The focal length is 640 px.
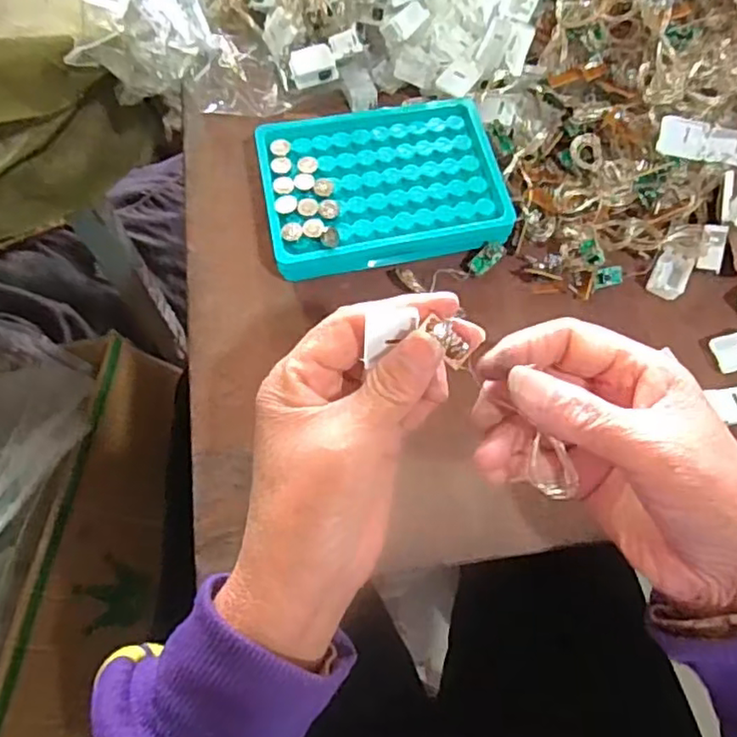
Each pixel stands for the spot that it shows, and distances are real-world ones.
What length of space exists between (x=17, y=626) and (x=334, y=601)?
37.5cm

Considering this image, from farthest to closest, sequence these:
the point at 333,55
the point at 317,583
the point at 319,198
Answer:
the point at 333,55
the point at 319,198
the point at 317,583

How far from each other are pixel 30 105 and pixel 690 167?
0.40m

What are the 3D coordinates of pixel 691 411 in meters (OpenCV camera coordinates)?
(0.118, 0.015, 0.231)

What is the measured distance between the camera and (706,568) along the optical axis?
224 millimetres

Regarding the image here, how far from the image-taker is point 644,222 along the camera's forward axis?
1.185 ft

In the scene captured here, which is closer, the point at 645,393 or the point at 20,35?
the point at 645,393

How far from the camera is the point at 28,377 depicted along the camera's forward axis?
52.5 centimetres

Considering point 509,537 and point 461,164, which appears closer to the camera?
point 509,537

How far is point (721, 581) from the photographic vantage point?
22.5 cm

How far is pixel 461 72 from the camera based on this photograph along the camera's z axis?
390 millimetres

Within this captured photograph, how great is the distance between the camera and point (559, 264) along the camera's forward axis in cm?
36.3

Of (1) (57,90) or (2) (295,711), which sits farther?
(1) (57,90)

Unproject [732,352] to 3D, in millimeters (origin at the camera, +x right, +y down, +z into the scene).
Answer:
(199, -9, 345)

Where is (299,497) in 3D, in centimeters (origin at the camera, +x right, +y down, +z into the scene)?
(-2.4, 4.6, 22.8)

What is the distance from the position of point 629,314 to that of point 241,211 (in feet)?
0.76

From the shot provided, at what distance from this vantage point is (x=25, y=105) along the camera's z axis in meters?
0.40

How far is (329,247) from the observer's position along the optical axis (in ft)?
1.12

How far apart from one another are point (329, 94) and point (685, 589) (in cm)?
34.3

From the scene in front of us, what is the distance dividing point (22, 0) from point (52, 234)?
439mm

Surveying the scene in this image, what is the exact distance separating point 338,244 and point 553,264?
0.12 metres

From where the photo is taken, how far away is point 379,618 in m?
0.51

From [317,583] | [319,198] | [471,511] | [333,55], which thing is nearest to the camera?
[317,583]
